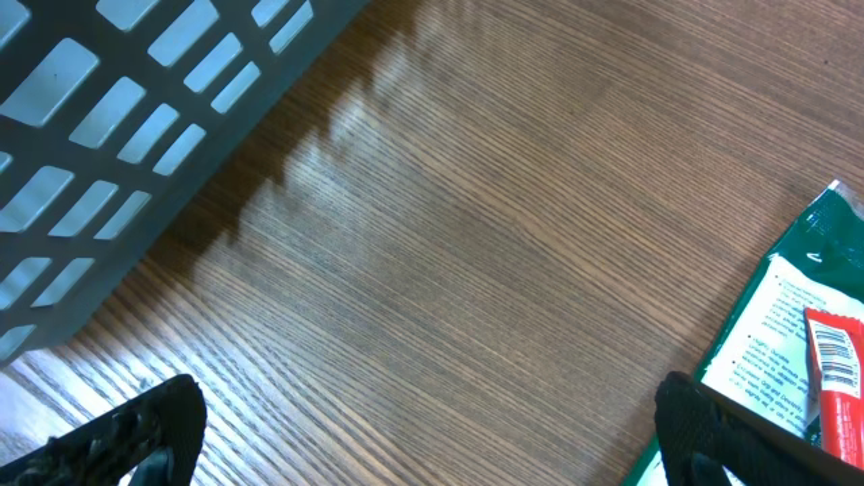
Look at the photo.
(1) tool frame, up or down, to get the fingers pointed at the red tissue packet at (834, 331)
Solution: down
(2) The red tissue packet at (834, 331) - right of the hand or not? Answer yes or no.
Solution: yes
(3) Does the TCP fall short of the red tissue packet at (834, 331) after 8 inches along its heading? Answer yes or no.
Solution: no
